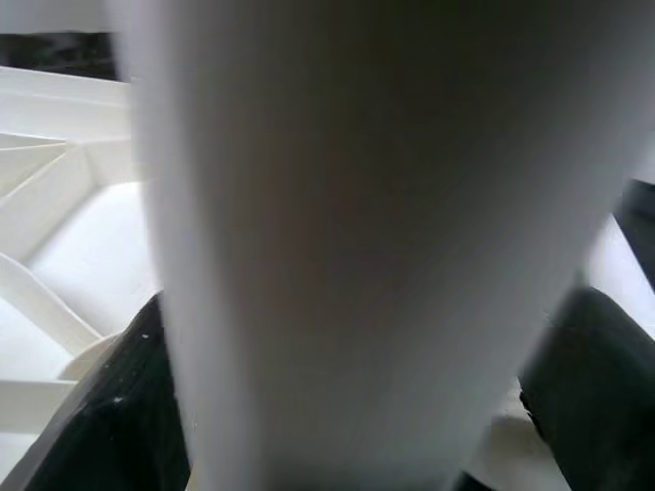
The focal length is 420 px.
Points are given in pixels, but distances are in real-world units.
Could you work out the distance between the point at 179,472 and the point at 269,296? Round it. About 0.03 m
Compute the depth of the point at 585,346 in camera coordinates. Round it. About 0.07 m
Find the depth of the point at 137,357. Round it. About 0.07 m
Can you tell how far the point at 325,209 is from the camera? Round it. About 0.06 m
If I'm looking through this camera, how far away is the point at 269,296? Round it. About 0.07 m
Checking: how far is the point at 290,314 from my camera right now? Round it. About 0.07 m
Report the depth value at the point at 546,410. Round it. About 0.08 m
What's the camera's distance to the point at 179,472? Round it. About 0.07 m
